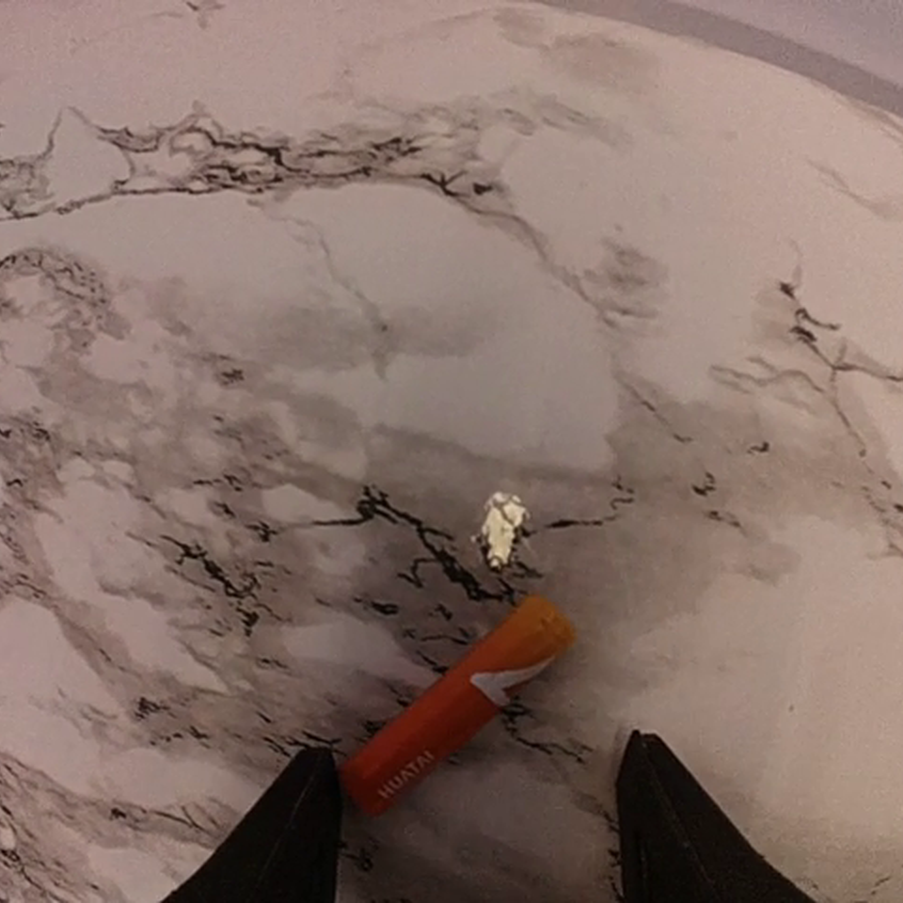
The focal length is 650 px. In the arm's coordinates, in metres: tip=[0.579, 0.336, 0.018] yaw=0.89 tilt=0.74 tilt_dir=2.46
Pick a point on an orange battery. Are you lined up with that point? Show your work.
Orange battery: at (469, 695)
Spot straight below the gripper: (478, 767)
Gap right in the image ≈ -0.002 m
Gap up in the image ≈ 0.014 m
Image right, in the arm's axes = (cos(yaw), sin(yaw)) = (cos(0.89), sin(0.89)) = (0.629, 0.777)
Image up, in the arm's axes = (-sin(yaw), cos(yaw)) = (-0.777, 0.629)
Move = gap right · image right + gap up · image up = -0.002 · (0.629, 0.777) + 0.014 · (-0.777, 0.629) = (-0.012, 0.007) m
Target = tip + move = (0.579, 0.336) + (-0.012, 0.007) = (0.567, 0.343) m
Length of the move = √((-0.012)² + 0.007²) = 0.014 m
Lined up (within 0.02 m)? 0.014 < 0.02, so yes
